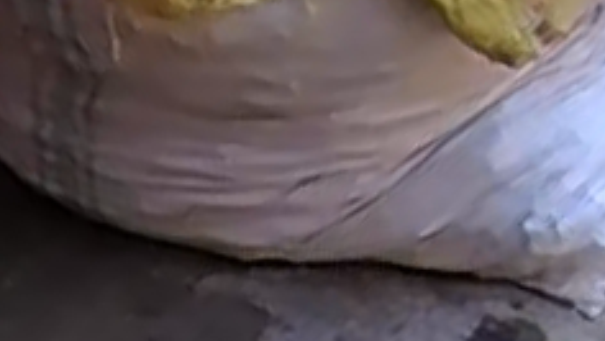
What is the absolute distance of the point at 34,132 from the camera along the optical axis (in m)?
1.10

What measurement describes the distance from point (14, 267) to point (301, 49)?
0.38 meters

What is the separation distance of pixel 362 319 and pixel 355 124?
17.2 centimetres

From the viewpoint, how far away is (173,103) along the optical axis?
1020mm

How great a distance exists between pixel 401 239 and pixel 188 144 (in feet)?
0.59

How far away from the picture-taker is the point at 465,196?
106.7 cm

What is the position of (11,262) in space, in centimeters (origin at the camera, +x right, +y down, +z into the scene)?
(-23.3, 7.4, 116.7)

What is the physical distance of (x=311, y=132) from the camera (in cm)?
101.3

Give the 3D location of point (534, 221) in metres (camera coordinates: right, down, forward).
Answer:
(0.175, 0.039, 1.063)

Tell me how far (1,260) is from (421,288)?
1.117 ft

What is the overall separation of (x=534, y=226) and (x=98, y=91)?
337mm

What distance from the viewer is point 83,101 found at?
104.4 centimetres

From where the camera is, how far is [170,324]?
110.7cm

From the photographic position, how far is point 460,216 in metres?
1.07

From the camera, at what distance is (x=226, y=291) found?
1.13 m

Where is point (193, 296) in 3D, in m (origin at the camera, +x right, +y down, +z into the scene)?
(-0.085, 0.099, 1.130)

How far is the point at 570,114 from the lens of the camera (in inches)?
43.21
